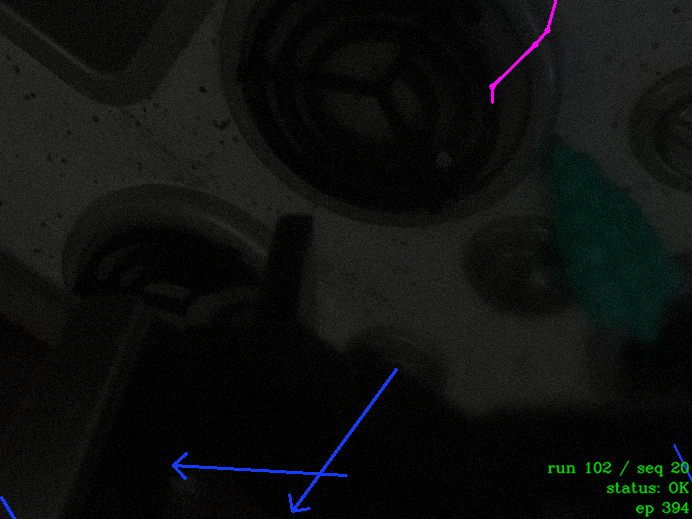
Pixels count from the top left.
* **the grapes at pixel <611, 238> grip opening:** 35 millimetres
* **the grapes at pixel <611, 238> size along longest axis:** 84 millimetres
